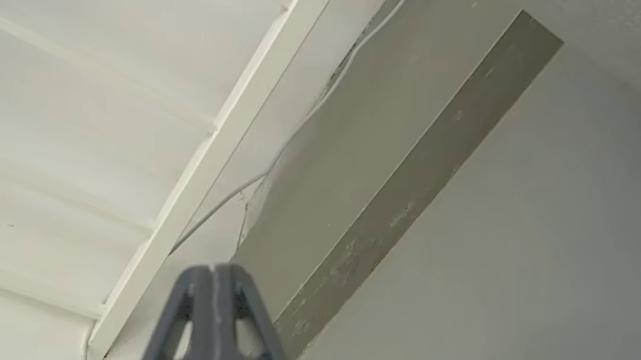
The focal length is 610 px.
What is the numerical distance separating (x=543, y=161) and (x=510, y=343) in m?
0.199

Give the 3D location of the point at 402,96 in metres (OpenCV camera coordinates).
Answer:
(0.103, -0.108, 0.841)

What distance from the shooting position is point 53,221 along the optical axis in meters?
0.974

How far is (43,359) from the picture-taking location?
917 millimetres

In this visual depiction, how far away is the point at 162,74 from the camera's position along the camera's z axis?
40.23 inches

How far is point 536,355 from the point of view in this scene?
599 millimetres

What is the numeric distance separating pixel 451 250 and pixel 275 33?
0.349 meters

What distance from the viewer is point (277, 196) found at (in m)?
1.028

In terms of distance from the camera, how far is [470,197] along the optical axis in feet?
2.482

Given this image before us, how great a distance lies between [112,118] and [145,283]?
0.309 m

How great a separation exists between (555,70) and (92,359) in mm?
801

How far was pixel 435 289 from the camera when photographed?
73.6cm

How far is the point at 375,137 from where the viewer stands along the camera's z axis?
2.783 feet

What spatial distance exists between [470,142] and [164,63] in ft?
1.714

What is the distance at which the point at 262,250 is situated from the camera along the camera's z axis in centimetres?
98.0

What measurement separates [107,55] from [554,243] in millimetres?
721

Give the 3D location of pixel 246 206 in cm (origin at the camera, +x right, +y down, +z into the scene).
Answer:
(-13.7, 5.0, 113.0)

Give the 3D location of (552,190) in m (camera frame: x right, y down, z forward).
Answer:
(0.230, 0.013, 0.673)
